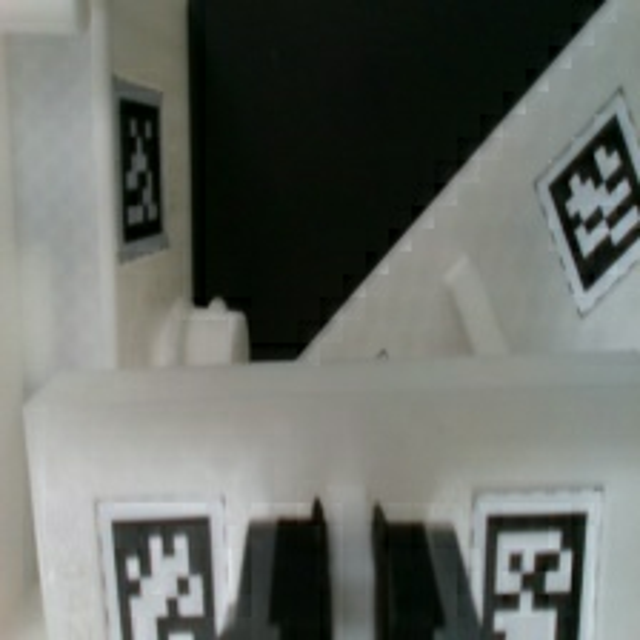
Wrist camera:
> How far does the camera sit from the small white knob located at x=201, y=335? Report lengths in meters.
About 0.117 meters
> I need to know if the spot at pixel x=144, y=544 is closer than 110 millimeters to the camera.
Yes
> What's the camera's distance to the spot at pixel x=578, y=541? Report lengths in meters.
About 0.077 meters
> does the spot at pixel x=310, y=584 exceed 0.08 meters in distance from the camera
No
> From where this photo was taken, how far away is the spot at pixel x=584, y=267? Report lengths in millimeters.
About 126 millimeters
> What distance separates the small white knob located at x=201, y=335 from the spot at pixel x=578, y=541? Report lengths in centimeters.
About 8.7 centimeters
